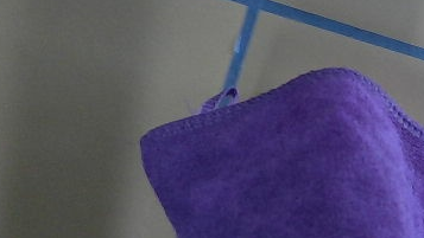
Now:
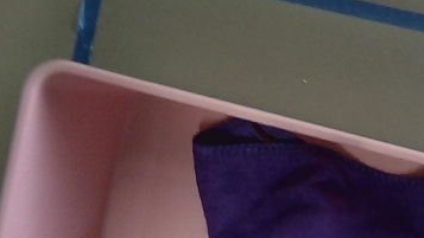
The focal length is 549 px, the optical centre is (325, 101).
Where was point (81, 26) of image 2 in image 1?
[236, 51]
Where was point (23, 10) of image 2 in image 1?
[196, 37]
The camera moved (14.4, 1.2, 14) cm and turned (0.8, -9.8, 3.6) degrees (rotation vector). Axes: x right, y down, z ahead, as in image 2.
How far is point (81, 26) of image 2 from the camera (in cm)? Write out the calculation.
Match in image 1: (236, 51)
Lens distortion: small
Corrected for the turn = (236, 51) rotated by (-0.8, 9.8, -3.6) degrees = (328, 62)
Parallax in x = 328 - 81 = 247 px
Pixels from centre = 328 - 325 = 3 px
Depth = (focal length × move right - pixels from centre × move ahead) / parallax = (549 × 14.4 - 3 × 14) / 247 = (7905.6 - 42) / 247 = 7863.6 / 247 = 31.8 cm
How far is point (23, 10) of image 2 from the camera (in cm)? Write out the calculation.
Match in image 1: (196, 37)
Lens distortion: small
Corrected for the turn = (196, 37) rotated by (-0.8, 9.8, -3.6) degrees = (289, 51)
Parallax in x = 289 - 23 = 266 px
Pixels from centre = 289 - 325 = -36 px
Depth = (focal length × move right - pixels from centre × move ahead) / parallax = (549 × 14.4 - (-36) × 14) / 266 = (7905.6 - (-504)) / 266 = 8409.6 / 266 = 31.6 cm
